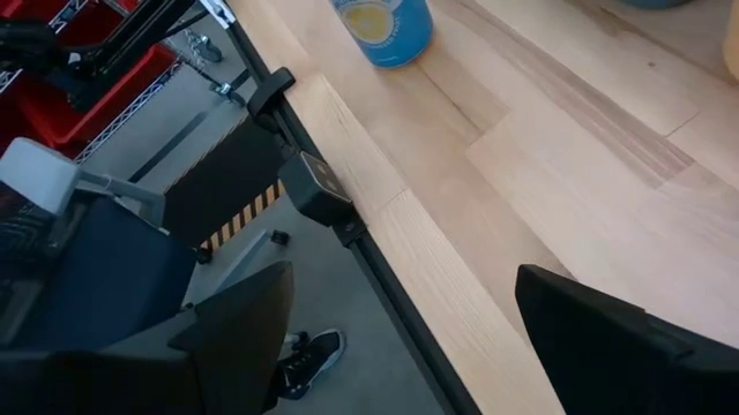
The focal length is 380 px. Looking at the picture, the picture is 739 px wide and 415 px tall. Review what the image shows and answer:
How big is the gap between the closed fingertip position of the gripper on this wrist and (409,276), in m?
0.163

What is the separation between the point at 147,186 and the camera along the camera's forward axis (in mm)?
1922

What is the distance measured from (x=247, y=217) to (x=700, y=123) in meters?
1.480

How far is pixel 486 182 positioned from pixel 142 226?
974 mm

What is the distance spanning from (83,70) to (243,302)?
2.146 feet

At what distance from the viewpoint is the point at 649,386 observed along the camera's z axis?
62mm

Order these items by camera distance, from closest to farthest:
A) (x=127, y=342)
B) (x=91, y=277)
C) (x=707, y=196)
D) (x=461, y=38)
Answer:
1. (x=127, y=342)
2. (x=707, y=196)
3. (x=461, y=38)
4. (x=91, y=277)

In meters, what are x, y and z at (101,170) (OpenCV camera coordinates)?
(-1.403, -0.203, 1.919)

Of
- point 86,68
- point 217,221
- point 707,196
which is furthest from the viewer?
point 217,221

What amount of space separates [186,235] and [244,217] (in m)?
0.337

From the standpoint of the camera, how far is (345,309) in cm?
119.6

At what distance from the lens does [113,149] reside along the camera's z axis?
187.0 cm

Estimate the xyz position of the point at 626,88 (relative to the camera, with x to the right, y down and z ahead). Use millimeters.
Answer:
(168, -79, 242)

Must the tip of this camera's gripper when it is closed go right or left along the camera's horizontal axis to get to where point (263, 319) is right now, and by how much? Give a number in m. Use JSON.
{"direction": "left", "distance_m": 0.034}

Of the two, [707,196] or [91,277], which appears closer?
[707,196]

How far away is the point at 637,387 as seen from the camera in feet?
0.210

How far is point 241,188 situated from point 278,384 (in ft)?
2.750

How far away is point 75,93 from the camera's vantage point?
55.3 cm

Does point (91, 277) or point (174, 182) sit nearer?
point (91, 277)

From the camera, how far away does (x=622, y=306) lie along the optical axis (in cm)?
7.7

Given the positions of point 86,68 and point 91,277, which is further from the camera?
point 91,277

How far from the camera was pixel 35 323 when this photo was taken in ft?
3.408

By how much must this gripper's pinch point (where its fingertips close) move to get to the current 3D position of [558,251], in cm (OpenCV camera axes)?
(10.6, 0.8, 12.1)

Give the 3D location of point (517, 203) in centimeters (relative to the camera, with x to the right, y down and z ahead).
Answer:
(9.9, -0.4, 25.0)

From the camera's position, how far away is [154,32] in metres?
0.543

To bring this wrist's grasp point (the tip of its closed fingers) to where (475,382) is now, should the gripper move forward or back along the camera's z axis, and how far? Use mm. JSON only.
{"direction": "forward", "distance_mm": 119}

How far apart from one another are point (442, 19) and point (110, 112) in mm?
1703
